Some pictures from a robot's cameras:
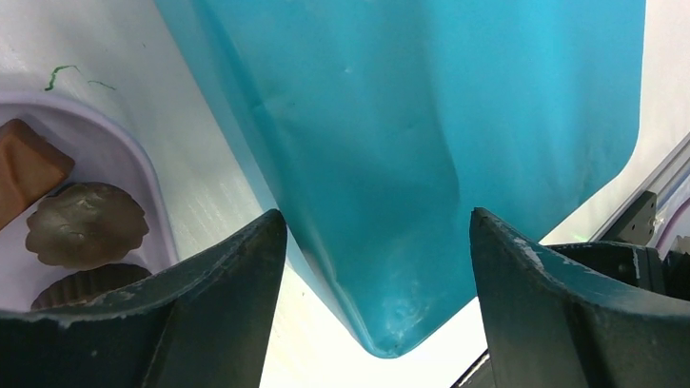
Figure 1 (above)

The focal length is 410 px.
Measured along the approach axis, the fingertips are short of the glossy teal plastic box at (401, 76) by 1.8 centimeters.
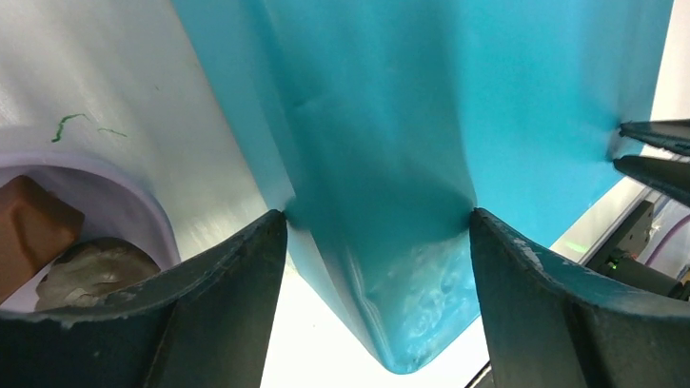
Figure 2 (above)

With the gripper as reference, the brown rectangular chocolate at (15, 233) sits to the left.
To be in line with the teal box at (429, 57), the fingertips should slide 1.5 centimeters to the right.
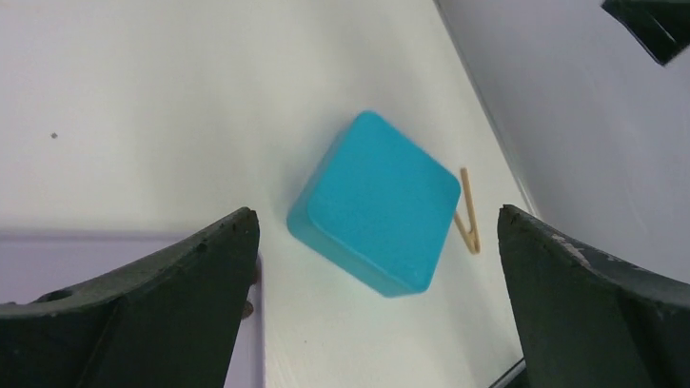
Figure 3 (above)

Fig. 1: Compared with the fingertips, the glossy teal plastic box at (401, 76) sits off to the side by 0.8 centimeters to the right.
